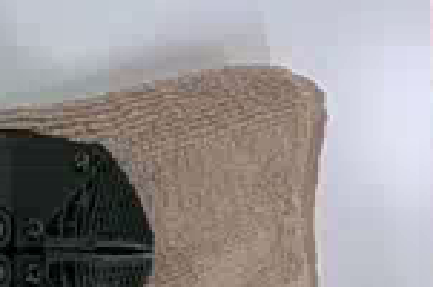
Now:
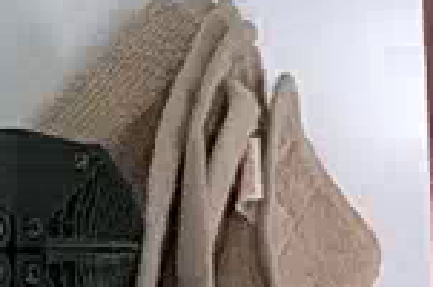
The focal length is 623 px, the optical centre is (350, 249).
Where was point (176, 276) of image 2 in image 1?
moved
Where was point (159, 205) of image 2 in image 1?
moved
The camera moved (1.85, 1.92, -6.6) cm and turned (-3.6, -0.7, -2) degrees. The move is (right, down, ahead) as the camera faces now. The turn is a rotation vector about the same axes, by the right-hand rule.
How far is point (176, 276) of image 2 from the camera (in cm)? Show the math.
In image 1: it moved, so can't triangulate
Depth by eye: about 23.9 cm
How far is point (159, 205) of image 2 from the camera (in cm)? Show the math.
In image 1: it moved, so can't triangulate
Depth by eye: about 23.3 cm
